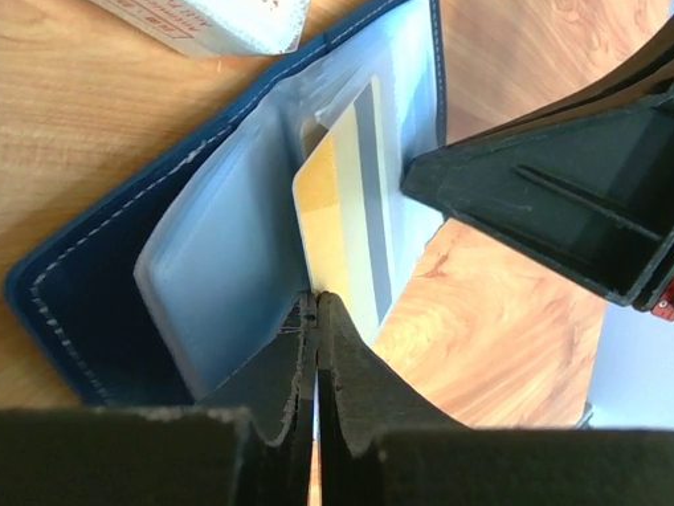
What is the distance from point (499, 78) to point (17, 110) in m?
0.23

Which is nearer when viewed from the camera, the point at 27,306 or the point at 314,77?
the point at 27,306

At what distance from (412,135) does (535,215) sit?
48 millimetres

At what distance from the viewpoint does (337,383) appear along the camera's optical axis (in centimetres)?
8.7

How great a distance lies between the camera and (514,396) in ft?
1.36

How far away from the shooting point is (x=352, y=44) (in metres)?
0.16

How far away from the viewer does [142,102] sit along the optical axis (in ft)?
0.38

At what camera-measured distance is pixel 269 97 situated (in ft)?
0.45

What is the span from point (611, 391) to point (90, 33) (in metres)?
0.78

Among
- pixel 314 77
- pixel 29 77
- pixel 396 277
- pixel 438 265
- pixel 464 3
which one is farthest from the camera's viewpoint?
pixel 438 265

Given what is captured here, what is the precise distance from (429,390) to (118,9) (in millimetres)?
228

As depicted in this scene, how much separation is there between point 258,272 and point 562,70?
29.7cm

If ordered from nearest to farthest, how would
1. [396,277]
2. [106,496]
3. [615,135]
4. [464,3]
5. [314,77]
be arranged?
[106,496], [314,77], [615,135], [396,277], [464,3]

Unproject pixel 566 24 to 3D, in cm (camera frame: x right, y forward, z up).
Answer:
(13.8, 34.4, 13.8)

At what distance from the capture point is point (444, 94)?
210 mm

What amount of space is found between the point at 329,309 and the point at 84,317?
50 millimetres

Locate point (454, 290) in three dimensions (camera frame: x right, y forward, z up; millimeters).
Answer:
(57, 282, -18)

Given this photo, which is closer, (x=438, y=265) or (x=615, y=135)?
(x=615, y=135)

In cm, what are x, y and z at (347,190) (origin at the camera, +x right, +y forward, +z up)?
(0.3, 15.6, 1.7)

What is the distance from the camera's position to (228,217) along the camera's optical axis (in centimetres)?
12.3

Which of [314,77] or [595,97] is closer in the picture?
[314,77]

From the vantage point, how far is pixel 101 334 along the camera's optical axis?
112 millimetres

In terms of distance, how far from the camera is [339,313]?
0.408 feet
